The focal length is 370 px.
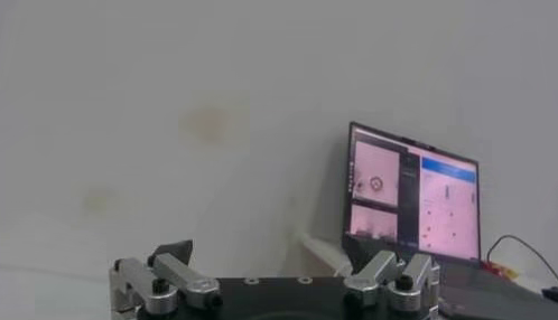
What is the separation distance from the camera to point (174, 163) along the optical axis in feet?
2.266

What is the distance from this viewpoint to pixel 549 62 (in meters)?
1.014

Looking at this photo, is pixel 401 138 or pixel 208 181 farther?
pixel 401 138

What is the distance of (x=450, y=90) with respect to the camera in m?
0.910

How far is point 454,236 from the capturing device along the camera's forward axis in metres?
0.813

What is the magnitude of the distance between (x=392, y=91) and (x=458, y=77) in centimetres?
19.1

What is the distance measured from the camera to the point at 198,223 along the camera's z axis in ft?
2.343

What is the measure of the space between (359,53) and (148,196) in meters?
0.535

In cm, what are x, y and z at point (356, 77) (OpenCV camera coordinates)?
(16.9, -18.0, 82.0)

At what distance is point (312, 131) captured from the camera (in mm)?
789

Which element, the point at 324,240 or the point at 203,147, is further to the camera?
the point at 324,240

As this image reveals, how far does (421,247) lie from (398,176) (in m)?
0.151

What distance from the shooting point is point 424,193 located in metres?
0.808

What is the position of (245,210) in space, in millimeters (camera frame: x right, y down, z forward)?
(-68, 103, 747)

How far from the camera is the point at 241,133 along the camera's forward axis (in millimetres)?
734

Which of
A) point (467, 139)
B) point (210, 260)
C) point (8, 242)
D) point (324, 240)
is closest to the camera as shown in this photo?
point (8, 242)

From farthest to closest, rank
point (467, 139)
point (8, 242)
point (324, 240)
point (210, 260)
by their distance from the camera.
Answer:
point (467, 139), point (324, 240), point (210, 260), point (8, 242)

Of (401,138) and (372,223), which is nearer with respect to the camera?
(372,223)

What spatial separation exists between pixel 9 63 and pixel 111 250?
0.365 meters

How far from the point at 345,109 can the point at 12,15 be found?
645 millimetres

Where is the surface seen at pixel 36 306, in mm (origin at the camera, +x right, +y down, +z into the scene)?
(-343, 207, 495)

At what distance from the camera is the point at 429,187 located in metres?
0.819

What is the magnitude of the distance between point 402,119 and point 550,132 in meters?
0.472
